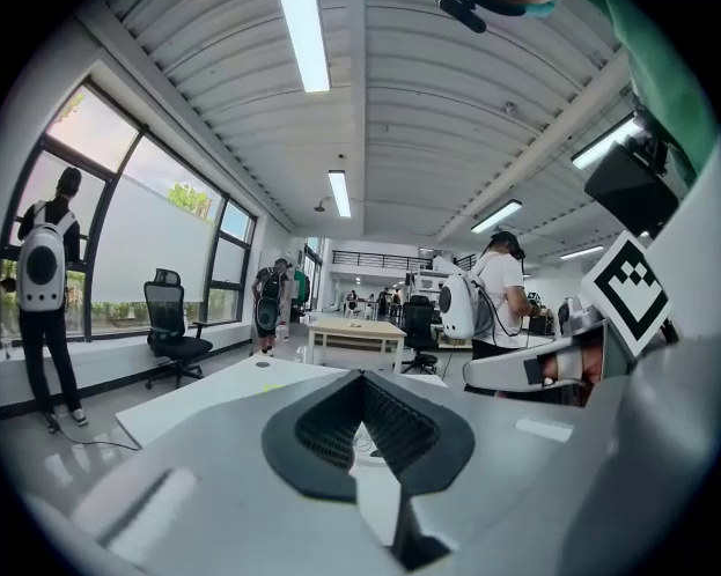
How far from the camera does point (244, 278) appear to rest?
3018 mm

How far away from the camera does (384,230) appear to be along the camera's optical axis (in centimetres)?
425.8

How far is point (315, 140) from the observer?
1653 millimetres

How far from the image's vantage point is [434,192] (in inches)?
97.84

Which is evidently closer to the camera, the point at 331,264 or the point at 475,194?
the point at 475,194

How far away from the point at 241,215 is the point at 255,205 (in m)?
0.378

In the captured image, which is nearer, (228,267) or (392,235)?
(228,267)

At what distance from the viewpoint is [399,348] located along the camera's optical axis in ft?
5.588

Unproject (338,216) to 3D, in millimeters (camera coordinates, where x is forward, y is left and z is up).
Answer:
(3760, 496, 1618)

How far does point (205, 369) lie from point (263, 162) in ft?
9.521

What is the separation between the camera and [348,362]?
2.761 metres

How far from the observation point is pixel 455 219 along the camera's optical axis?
3.149 meters

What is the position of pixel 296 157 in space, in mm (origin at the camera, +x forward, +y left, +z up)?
(1943, 854, 1764)

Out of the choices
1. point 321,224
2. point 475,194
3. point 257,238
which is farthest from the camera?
point 321,224

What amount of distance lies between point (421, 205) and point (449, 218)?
0.776 meters

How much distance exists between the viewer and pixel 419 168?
6.578 ft

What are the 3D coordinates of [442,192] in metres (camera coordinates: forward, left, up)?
(2.441, -1.323, 1.530)

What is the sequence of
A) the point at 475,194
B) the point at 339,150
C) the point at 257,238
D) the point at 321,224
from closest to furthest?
the point at 339,150 → the point at 475,194 → the point at 257,238 → the point at 321,224

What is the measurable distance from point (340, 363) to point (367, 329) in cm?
123.8

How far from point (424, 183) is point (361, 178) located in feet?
3.170

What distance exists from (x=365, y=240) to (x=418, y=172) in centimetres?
233.1

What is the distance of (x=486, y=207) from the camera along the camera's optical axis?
2.504 meters

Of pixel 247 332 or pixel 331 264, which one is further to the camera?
pixel 331 264
